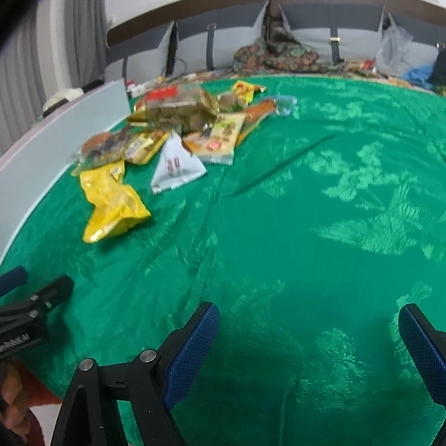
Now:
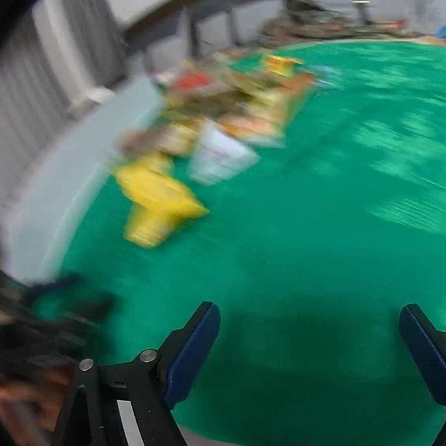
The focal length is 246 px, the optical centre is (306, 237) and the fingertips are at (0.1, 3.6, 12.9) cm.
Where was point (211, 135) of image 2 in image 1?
[171, 149]
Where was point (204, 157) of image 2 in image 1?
[163, 168]
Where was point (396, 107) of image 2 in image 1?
[351, 139]
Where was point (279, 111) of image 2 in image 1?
[240, 134]
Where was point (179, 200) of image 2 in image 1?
[136, 208]
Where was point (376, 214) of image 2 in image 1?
[325, 234]
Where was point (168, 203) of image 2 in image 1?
[125, 210]
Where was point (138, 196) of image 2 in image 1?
[97, 200]
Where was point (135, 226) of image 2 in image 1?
[93, 230]
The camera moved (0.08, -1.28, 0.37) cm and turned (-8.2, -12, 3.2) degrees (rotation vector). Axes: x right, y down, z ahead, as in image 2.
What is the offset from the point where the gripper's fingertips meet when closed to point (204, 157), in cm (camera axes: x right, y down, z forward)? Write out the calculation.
Match in image 1: (163, 168)
Lens distortion: too large to triangulate
Estimated depth ≈ 20.8 cm
Right of the camera ≈ -9.6 cm
Down from the camera ≈ -7.5 cm
From the fingertips = (right, down, depth) - fingertips = (-9.6, -7.5, 20.8) - (0.1, 3.6, 12.9) = (-9.7, -11.1, 7.9) cm
Is that point where the fingertips would close? no
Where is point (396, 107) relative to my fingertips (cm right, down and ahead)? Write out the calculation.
Match in image 1: (351, 139)
Lens distortion: too large to triangulate
Estimated depth ≈ 24.4 cm
Right of the camera ≈ 10.5 cm
Down from the camera ≈ -15.2 cm
From the fingertips = (right, down, depth) - fingertips = (10.5, -15.2, 24.4) - (0.1, 3.6, 12.9) = (10.4, -18.8, 11.5) cm
Is that point where the fingertips would close? no
